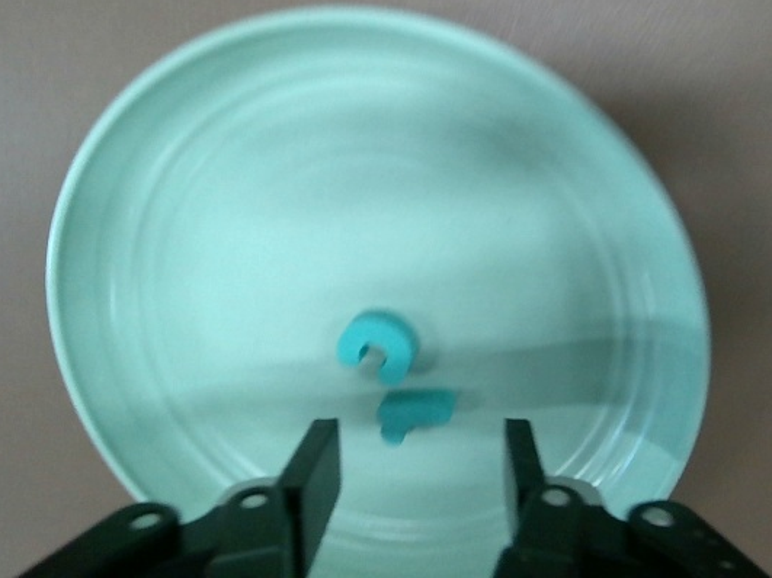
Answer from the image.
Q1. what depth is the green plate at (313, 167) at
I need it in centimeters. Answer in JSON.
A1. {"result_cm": 17.1}

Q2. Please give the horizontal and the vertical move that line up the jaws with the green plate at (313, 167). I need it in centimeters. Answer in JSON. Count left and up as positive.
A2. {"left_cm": 3.3, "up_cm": 8.2}

